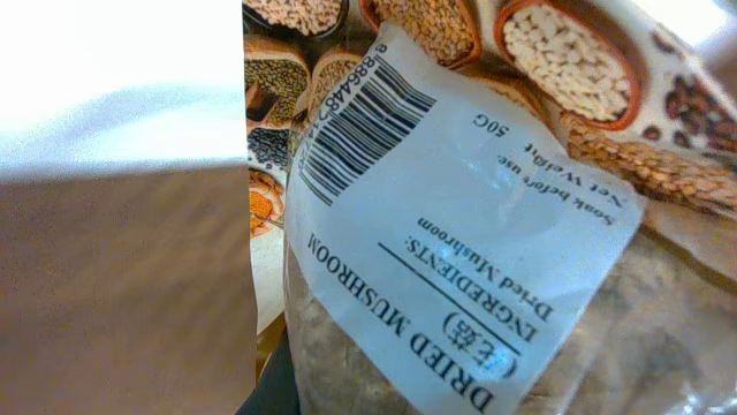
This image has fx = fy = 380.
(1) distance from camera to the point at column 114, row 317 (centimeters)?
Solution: 35.3 cm
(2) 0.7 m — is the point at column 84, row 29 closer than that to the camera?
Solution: Yes
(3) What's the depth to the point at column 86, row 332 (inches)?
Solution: 13.3 in
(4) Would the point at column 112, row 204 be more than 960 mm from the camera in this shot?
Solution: No
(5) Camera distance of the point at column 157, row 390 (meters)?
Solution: 0.343 m
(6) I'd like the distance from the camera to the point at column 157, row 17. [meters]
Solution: 0.303 m
